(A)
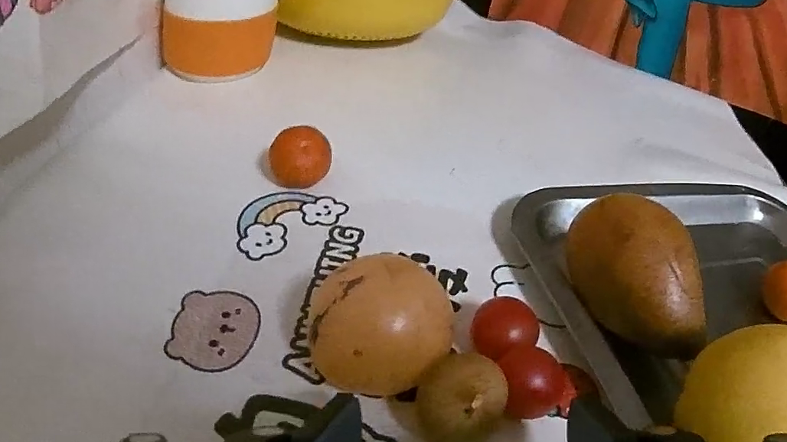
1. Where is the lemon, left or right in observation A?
right
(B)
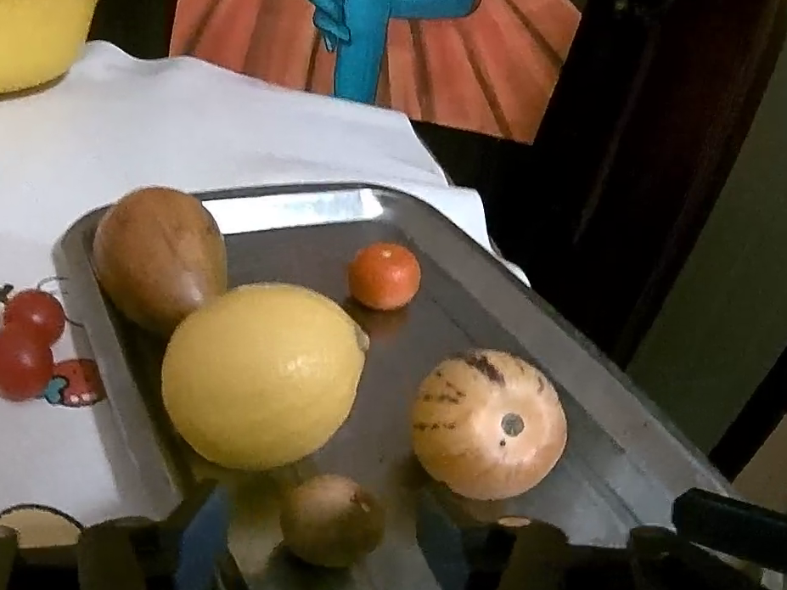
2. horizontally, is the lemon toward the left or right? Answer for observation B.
left
